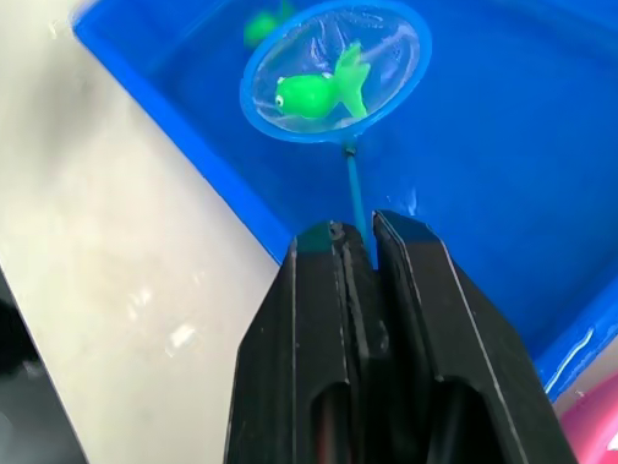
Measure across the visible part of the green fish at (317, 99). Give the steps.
Actual span ≈ 3.7 cm
Edge pixels: (285, 114), (366, 77)
Span in the image = √((366 − 285)² + (114 − 77)²) = 89 px
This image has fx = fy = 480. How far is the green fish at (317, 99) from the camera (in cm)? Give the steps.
Distance = focal length × actual span ÷ span in the image = 480 × 3.7 ÷ 89 = 20.0 cm
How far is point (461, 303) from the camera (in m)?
0.06
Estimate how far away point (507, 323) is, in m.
0.06
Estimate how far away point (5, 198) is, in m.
0.37
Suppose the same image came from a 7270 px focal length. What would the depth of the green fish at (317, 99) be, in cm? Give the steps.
Distance = focal length × actual span ÷ span in the image = 7270 × 3.7 ÷ 89 = 302.2 cm
